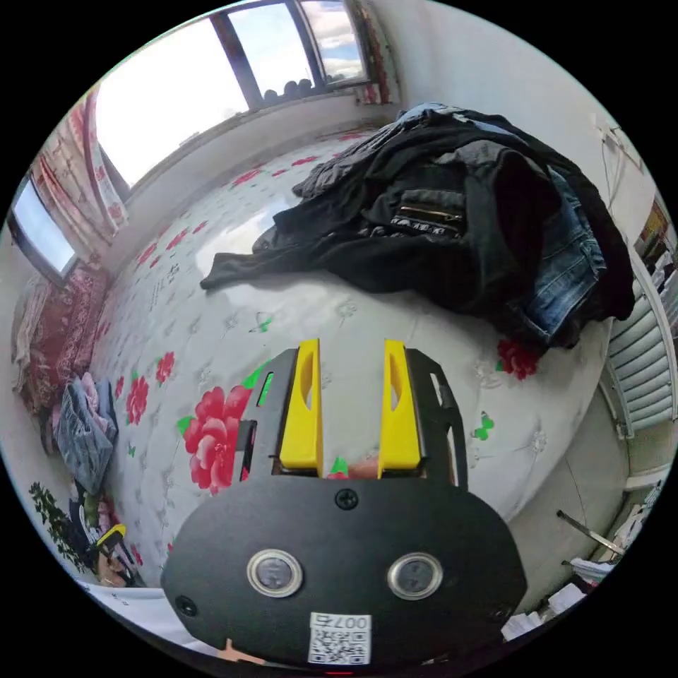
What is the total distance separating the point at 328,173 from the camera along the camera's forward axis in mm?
434

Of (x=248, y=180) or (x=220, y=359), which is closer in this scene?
(x=220, y=359)

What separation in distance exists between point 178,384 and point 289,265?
0.345 metres

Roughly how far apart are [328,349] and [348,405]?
0.293 ft

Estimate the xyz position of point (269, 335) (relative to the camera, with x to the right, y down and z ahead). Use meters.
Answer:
(-0.124, -0.017, 0.333)

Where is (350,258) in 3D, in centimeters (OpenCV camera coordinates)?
(1.7, -14.9, 32.3)

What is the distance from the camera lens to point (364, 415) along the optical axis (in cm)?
25.4

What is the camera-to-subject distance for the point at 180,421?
301mm

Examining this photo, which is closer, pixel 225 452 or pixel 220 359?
pixel 225 452

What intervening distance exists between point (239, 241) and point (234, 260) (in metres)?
0.149

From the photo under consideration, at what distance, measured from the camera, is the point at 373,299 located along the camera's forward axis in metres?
0.322

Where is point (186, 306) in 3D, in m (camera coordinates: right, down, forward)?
(-0.413, -0.104, 0.434)

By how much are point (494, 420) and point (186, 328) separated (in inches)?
24.93

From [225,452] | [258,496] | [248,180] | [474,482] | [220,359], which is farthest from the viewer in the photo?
[248,180]

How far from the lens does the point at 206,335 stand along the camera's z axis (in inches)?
14.58

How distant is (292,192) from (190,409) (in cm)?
72.4

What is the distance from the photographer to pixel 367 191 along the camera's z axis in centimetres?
36.5

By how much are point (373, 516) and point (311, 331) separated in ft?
0.955

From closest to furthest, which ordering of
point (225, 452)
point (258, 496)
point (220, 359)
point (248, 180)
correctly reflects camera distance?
point (258, 496), point (225, 452), point (220, 359), point (248, 180)

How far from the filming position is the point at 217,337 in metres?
0.360

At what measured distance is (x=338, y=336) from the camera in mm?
306

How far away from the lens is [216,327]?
373 millimetres
